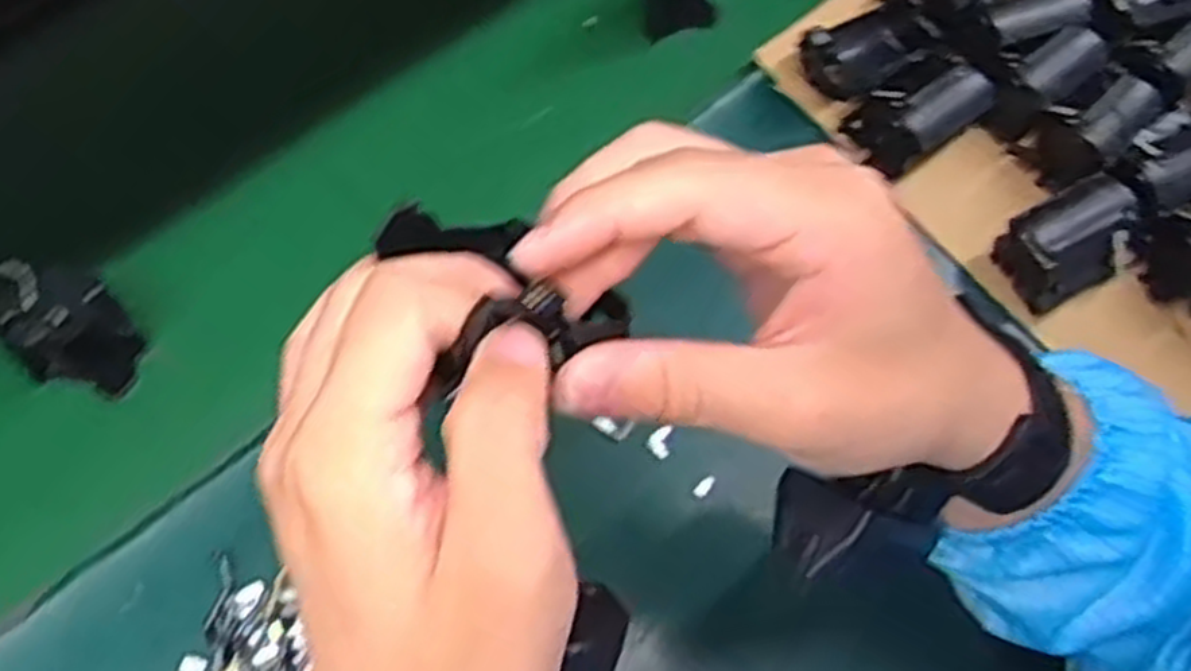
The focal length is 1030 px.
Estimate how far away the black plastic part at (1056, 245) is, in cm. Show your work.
Edge pixels: (1004, 274), (1137, 199)
True size: about 8.0 cm
Size in pixels = sqrt((1137 - 1004)^2 + (274 - 199)^2) = 153 px
Distance = focal length * true size / size in pixels = 1030 * 8.0 / 153 = 53.9 cm
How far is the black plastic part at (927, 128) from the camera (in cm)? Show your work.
Edge pixels: (868, 161), (986, 77)
True size: about 8.0 cm
Size in pixels = sqrt((986 - 868)^2 + (161 - 77)^2) = 145 px
Distance = focal length * true size / size in pixels = 1030 * 8.0 / 145 = 56.8 cm
